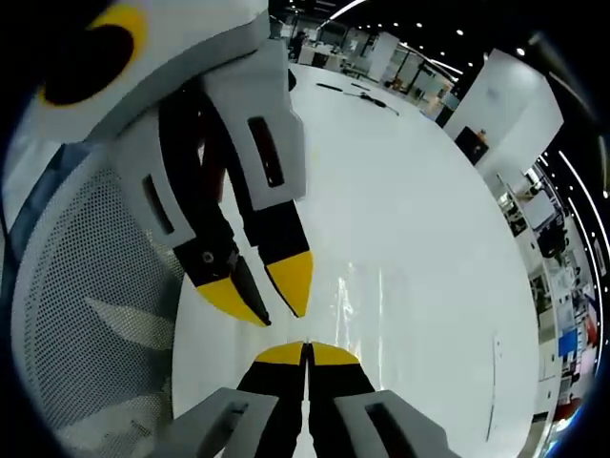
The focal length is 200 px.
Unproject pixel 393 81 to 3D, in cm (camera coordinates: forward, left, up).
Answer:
(362.1, -224.1, 414.8)

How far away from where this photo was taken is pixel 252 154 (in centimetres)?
6.8

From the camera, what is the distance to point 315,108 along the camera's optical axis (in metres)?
0.500

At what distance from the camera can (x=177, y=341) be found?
157 millimetres

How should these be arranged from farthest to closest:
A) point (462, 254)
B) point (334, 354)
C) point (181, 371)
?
point (462, 254) > point (181, 371) > point (334, 354)

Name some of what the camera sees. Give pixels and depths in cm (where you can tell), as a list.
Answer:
- glossy white table (429,238): 33.2 cm
- clear plastic zip bag (357,291)

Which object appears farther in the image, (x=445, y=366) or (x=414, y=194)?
(x=414, y=194)

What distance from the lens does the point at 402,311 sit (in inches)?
9.47

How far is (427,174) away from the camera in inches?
18.74

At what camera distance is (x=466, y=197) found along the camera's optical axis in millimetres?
512

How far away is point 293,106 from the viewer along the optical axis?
1.551 feet

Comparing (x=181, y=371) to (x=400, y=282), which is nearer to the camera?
(x=181, y=371)

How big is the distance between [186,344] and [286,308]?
4.61 inches

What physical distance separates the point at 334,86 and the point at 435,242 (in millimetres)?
841

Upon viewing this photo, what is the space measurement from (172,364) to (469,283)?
500 mm

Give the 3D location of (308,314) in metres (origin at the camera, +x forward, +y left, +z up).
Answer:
(0.211, -0.002, -0.080)

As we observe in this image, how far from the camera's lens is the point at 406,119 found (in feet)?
2.491

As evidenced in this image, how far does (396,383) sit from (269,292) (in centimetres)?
19.6
